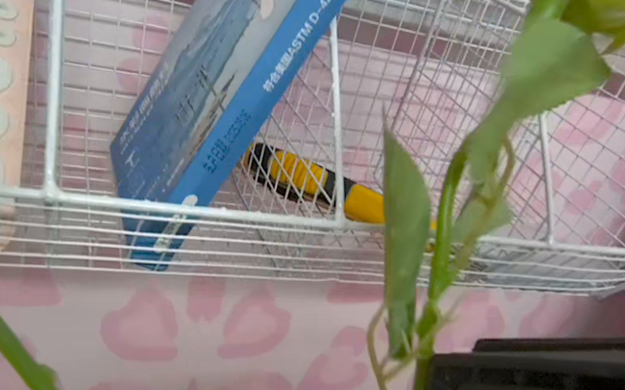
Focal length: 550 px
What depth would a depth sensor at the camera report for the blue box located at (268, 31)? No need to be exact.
approx. 8 inches

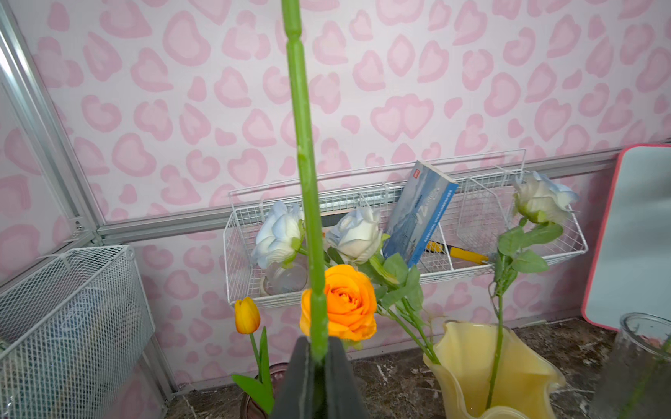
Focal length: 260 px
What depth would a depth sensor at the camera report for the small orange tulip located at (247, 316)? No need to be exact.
approx. 13 inches

